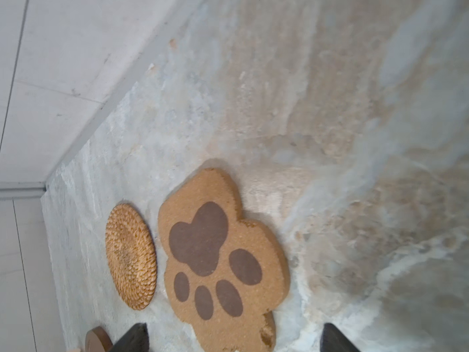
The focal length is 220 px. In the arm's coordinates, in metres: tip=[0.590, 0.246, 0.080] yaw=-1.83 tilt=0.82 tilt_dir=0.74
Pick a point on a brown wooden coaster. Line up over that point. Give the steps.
Brown wooden coaster: at (225, 271)
Going straight down, the gripper lands at: (274, 303)
Offset right in the picture ≈ -0.037 m
Offset up in the picture ≈ 0.009 m
Picture right, in the arm's axes = (cos(yaw), sin(yaw)) = (cos(-1.83), sin(-1.83)) = (-0.256, -0.967)
Picture up, in the arm's axes = (-sin(yaw), cos(yaw)) = (0.967, -0.256)
Move = offset right × picture right + offset up × picture up = -0.037 × (-0.256, -0.967) + 0.009 × (0.967, -0.256) = (0.018, 0.033) m
Goal = tip + move = (0.590, 0.246) + (0.018, 0.033) = (0.608, 0.279) m
Distance to move = √(0.018² + 0.033²) = 0.038 m
Already lined up (within 0.02 m)? 0.038 ≥ 0.02, so no
